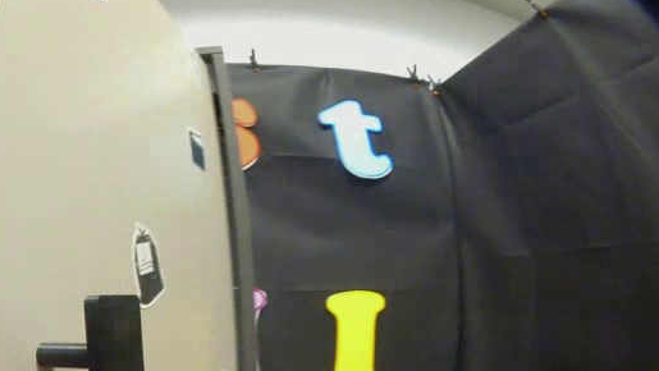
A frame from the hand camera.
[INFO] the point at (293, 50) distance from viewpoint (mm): 1417
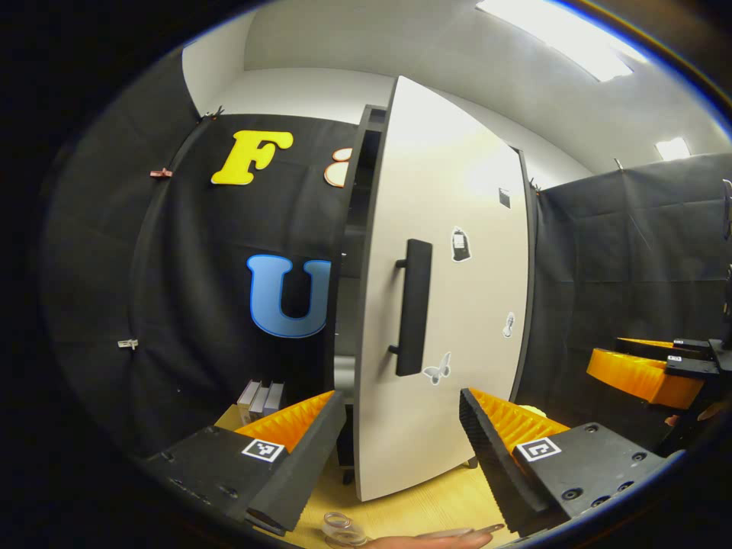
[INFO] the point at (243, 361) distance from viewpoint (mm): 736
